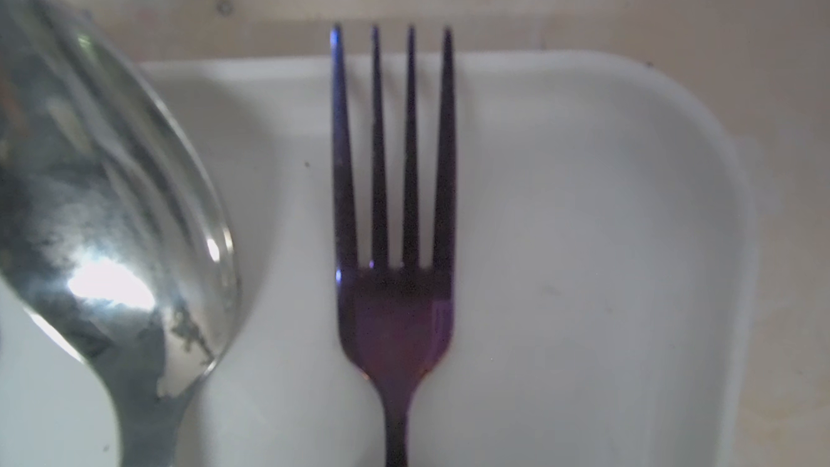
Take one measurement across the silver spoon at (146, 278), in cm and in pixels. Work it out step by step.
Real size ≈ 3.8 cm
Edges: (38, 325), (233, 242)
Size in pixels = √((233 - 38)² + (325 - 242)²) = 212 px
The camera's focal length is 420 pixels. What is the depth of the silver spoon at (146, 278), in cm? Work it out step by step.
Distance from the camera = focal length × real size / size in pixels = 420 × 3.8 / 212 = 7.5 cm
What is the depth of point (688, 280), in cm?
8.6
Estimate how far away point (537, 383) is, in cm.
8.9
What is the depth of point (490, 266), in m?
0.084
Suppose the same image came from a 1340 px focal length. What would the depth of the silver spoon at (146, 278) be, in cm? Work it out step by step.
Distance from the camera = focal length × real size / size in pixels = 1340 × 3.8 / 212 = 24.0 cm
